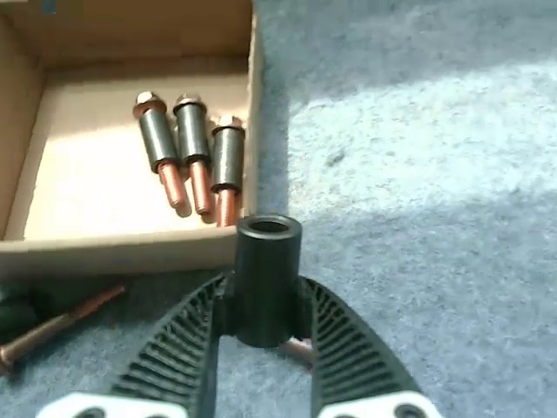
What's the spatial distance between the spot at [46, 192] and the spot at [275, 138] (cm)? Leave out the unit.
14.3
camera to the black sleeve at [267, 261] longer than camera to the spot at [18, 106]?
nope
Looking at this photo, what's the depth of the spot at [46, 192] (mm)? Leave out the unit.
241
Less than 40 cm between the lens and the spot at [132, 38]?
yep
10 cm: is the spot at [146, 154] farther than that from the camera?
yep
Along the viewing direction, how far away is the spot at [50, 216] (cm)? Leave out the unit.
23.4
